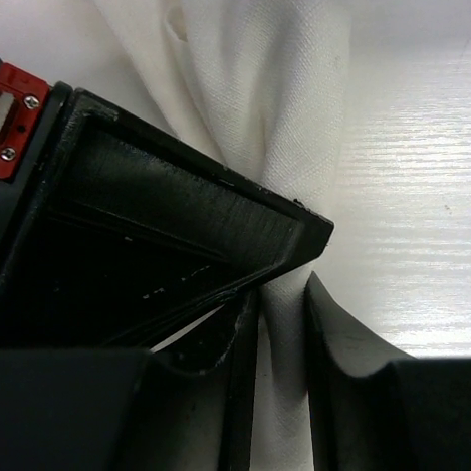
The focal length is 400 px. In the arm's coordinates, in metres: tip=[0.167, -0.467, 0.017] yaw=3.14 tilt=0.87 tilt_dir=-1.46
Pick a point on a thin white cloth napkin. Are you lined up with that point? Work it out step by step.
Thin white cloth napkin: pixel (241, 66)
Spot straight below the gripper: (279, 280)
Gap right in the image ≈ -0.012 m
Gap up in the image ≈ 0.077 m
Image right, in the arm's axes = (cos(yaw), sin(yaw)) = (cos(3.14), sin(3.14)) = (-1.000, 0.002)
Image up, in the arm's axes = (-sin(yaw), cos(yaw)) = (-0.002, -1.000)
Move = gap right · image right + gap up · image up = -0.012 · (-1.000, 0.002) + 0.077 · (-0.002, -1.000) = (0.012, -0.077) m
New position = tip + move = (0.167, -0.467) + (0.012, -0.077) = (0.179, -0.544) m
Length of the move = √(0.012² + (-0.077)²) = 0.078 m
Lined up (within 0.02 m)? 0.078 ≥ 0.02, so no
